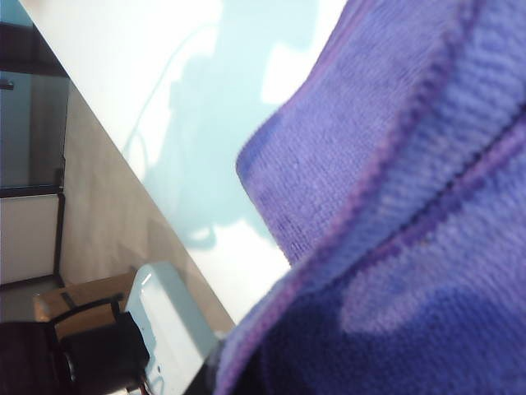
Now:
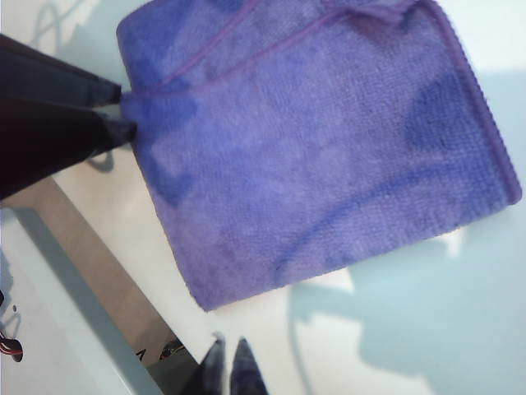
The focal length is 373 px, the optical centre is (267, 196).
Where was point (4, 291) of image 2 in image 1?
[147, 346]
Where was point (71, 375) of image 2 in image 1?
out of view
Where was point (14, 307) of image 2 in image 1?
[156, 363]
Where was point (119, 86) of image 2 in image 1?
moved
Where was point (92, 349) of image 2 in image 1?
out of view
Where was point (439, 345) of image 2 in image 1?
out of view
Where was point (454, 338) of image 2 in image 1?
out of view
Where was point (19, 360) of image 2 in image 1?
out of view
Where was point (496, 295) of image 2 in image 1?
out of view
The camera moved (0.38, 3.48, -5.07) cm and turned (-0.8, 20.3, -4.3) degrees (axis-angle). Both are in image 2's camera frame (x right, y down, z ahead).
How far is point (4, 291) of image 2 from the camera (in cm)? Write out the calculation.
In image 1: (147, 346)
Lens distortion: small
With the camera's turn undone = (147, 346) rotated by (0.8, -20.3, 4.3) degrees = (-39, 355)
Parallax in y = 355 - 291 = 64 px
Pixels from centre = 355 - 196 = 159 px
Depth = (focal length * move down - pixels from centre * move ahead) / parallax = (373 * 3.48 - 159 * (-5.07)) / 64 = (1298.04 - (-806.13)) / 64 = 2104.17 / 64 = 32.9 cm
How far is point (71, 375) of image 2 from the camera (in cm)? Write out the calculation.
In image 1: out of view, so can't triangulate
Depth ~ 29.4 cm
